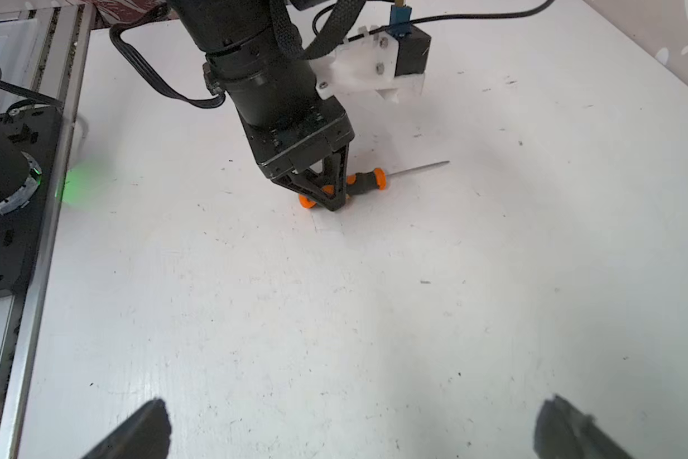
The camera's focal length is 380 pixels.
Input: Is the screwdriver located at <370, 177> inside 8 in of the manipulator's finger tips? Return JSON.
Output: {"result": false}
